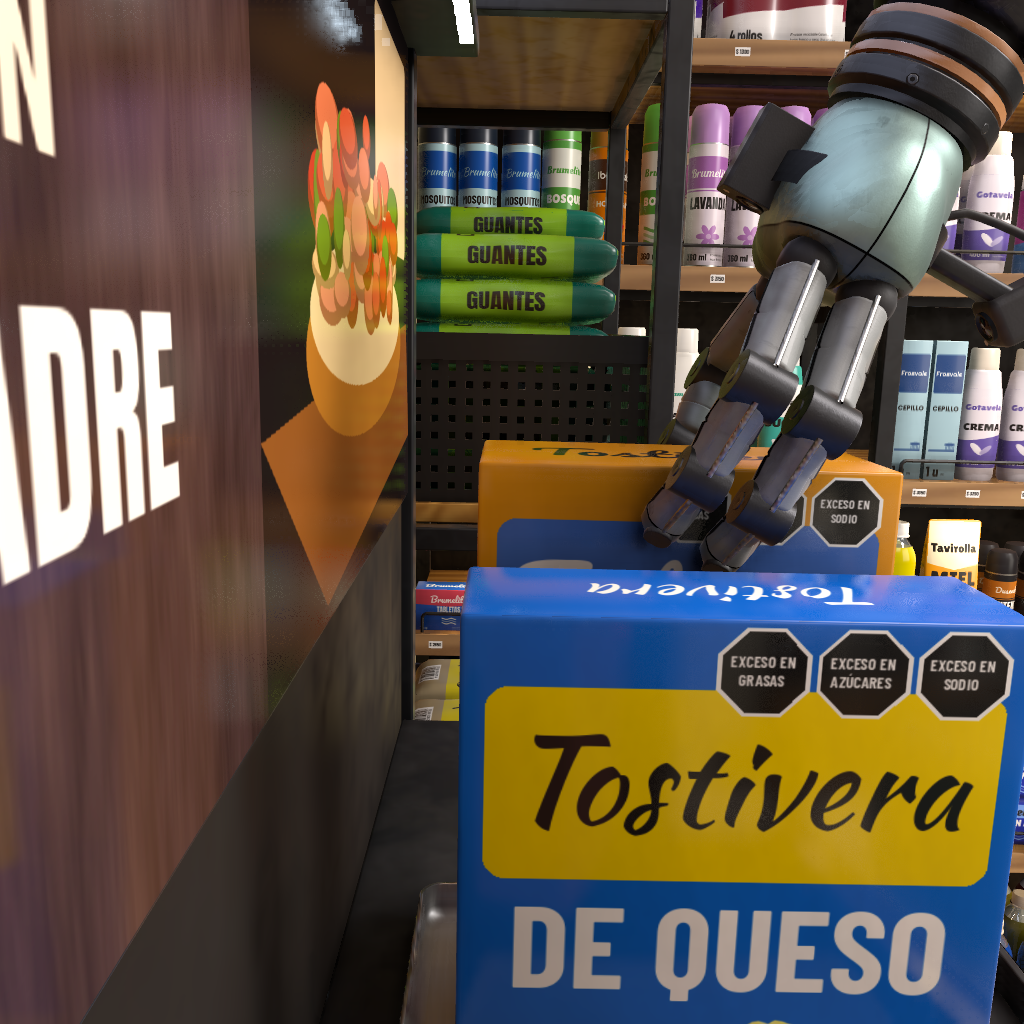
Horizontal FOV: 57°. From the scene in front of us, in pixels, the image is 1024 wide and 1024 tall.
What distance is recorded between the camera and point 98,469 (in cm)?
15.4

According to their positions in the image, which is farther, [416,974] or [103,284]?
[416,974]

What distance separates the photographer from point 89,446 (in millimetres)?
151

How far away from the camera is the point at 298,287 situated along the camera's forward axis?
298 mm

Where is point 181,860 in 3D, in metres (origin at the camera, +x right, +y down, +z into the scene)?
(-0.070, 0.074, 0.201)

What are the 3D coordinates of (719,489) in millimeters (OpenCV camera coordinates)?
(65, -7, 296)

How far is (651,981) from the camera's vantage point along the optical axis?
0.860 feet

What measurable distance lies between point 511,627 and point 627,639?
0.030m

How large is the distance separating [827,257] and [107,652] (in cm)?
24.5

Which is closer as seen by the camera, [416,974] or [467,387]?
[416,974]

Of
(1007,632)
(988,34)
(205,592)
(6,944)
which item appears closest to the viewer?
(6,944)

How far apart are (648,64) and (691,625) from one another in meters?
0.728

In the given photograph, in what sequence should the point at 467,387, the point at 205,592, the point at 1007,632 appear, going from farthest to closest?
the point at 467,387 > the point at 1007,632 > the point at 205,592

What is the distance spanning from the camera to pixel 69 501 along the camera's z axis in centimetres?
14.4

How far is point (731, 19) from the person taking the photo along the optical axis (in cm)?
139.5

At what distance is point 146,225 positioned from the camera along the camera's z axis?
0.566 feet

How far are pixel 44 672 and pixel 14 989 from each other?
0.142 ft

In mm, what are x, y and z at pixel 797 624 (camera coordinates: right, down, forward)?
(73, 29, 243)

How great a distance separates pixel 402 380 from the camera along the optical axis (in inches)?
23.49

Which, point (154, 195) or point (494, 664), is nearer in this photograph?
point (154, 195)

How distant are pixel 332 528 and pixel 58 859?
0.743 ft

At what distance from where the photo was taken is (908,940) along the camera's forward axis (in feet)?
0.853

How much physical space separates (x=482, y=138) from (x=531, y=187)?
101 millimetres
